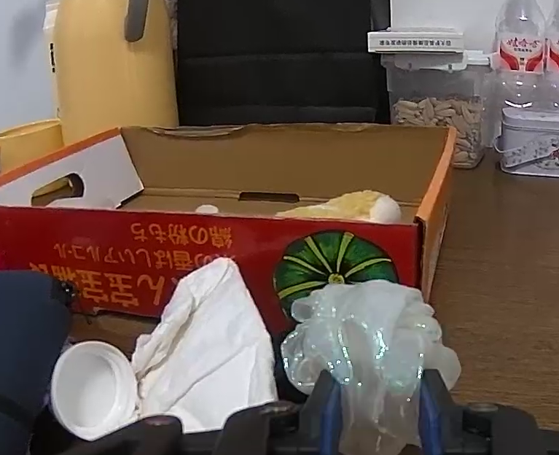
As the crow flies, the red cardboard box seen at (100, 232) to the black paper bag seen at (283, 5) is 0.418 m.
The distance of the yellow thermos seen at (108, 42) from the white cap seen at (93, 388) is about 0.423 m.
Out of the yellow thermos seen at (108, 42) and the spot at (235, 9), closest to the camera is the yellow thermos seen at (108, 42).
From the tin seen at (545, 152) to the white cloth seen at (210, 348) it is 0.451 m.
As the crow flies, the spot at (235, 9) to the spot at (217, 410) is 0.545 m.
